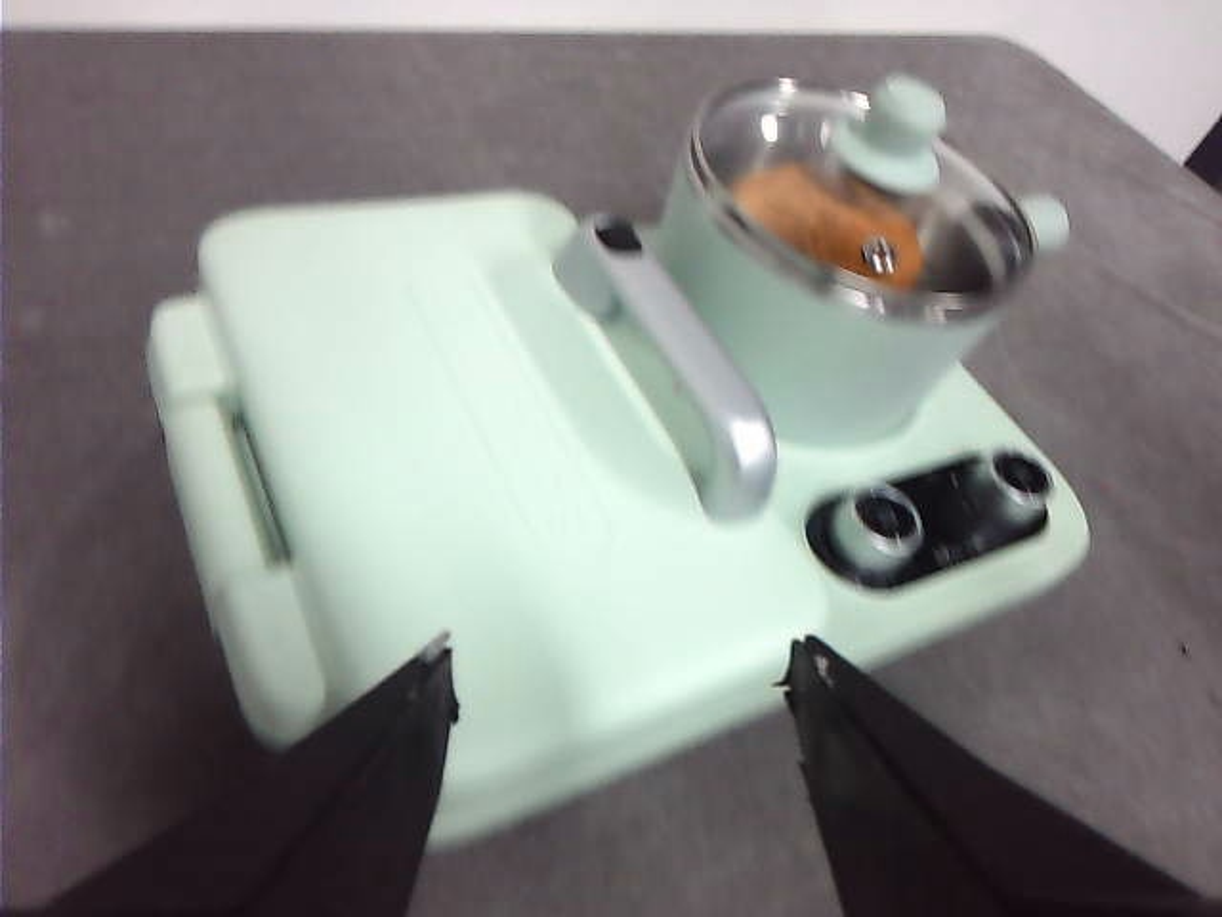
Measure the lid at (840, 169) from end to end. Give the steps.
Physical size: about 14.9 cm
Edge pixels: (746, 84), (991, 306)
Apparent size = sqrt((991 - 746)^2 + (306 - 84)^2) = 331 px
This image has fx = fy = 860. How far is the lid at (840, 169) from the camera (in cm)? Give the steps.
Depth = focal length * physical size / apparent size = 860 * 14.9 / 331 = 38.7 cm
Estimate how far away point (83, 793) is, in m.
0.284
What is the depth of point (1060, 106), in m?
0.885
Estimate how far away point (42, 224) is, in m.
0.436
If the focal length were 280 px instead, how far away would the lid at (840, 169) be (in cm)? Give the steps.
Depth = focal length * physical size / apparent size = 280 * 14.9 / 331 = 12.6 cm
